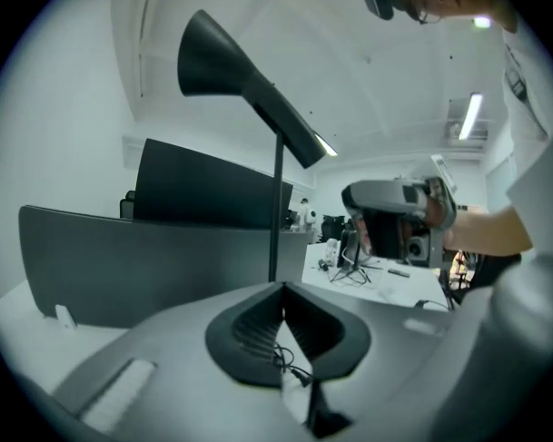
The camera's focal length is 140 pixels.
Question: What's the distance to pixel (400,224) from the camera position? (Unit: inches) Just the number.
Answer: 5.8

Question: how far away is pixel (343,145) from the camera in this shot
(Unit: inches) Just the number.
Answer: 147.4

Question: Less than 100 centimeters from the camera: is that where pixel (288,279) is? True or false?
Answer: True.

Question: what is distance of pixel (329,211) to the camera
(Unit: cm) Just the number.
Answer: 451.6

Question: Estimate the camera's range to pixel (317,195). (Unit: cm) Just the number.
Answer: 495.4

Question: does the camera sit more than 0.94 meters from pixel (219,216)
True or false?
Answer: False.

